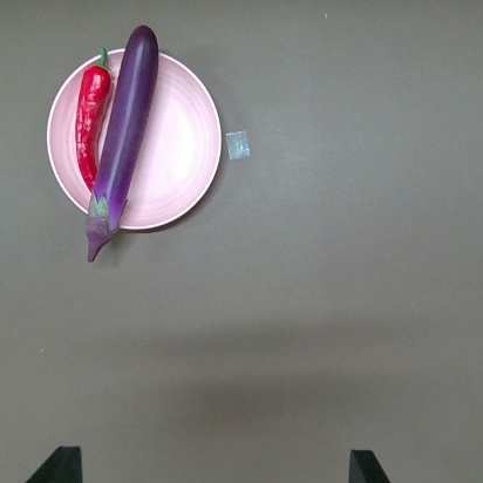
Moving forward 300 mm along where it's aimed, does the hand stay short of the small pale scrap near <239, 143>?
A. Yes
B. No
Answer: A
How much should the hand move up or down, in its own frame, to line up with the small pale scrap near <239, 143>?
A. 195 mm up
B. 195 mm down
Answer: A
